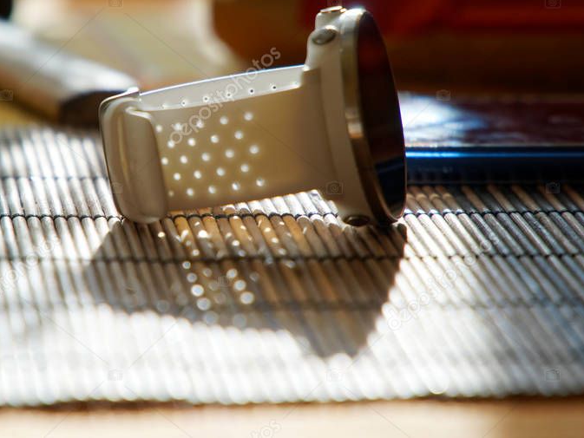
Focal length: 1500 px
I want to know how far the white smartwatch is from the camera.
35.5cm

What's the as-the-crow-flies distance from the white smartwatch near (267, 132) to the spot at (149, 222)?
3.8cm

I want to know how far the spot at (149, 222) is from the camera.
36.7cm

